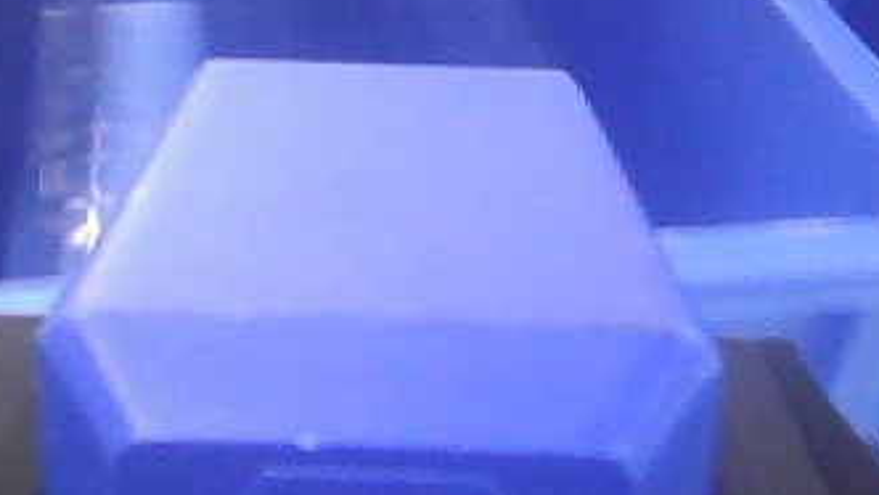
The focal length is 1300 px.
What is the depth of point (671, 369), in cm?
7.9
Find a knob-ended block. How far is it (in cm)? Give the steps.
Location: (377, 432)
Edge pixels: (43, 442), (713, 442)
Apparent span = 713 - 43 = 670 px
Real span: about 4.1 cm
Distance from the camera = focal length * real span / apparent span = 1300 * 4.1 / 670 = 8.0 cm
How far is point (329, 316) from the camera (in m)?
0.082
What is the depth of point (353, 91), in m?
0.119
